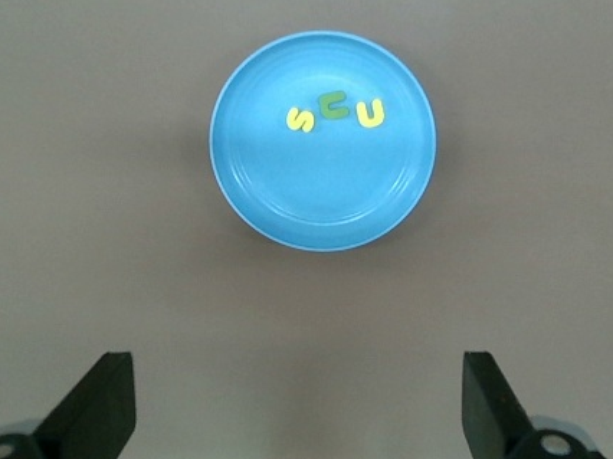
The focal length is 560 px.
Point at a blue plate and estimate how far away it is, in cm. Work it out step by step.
Pixel: (323, 133)
Endpoints: (210, 141), (435, 141)
Span in the image = 435 − 210 = 225 px
Actual span ≈ 19.6 cm
Distance from the camera = focal length × actual span ÷ span in the image = 560 × 19.6 ÷ 225 = 48.8 cm
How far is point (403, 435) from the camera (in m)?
0.587
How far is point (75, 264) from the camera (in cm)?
53.8
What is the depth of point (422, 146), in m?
0.497
